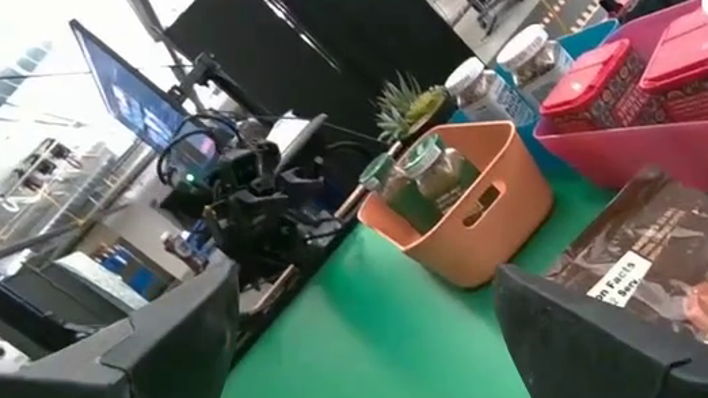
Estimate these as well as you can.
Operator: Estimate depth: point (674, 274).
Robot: The depth is 6.5 inches.
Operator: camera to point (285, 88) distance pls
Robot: That's 98.6 inches.
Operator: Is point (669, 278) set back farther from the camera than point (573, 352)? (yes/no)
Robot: Yes
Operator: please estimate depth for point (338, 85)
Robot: Depth: 100.7 inches.
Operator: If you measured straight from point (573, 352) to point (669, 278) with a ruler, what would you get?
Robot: About 4.5 inches, straight-line.
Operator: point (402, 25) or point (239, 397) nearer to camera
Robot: Point (239, 397) is in front.
